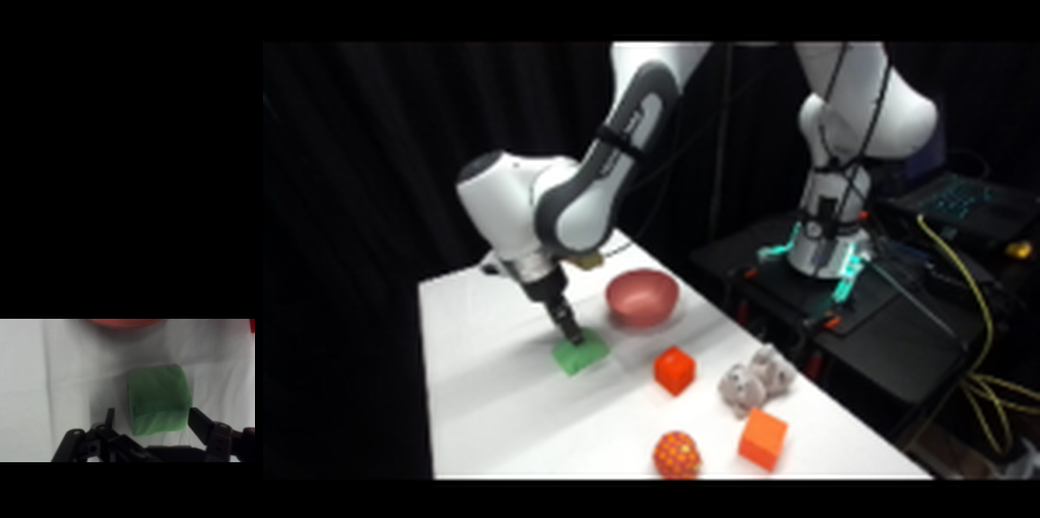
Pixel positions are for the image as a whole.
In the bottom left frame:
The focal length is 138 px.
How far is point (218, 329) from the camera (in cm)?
19.7
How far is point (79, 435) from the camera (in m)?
0.098
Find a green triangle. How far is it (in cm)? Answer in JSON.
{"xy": [157, 400], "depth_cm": 16.5}
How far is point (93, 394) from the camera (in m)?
0.208
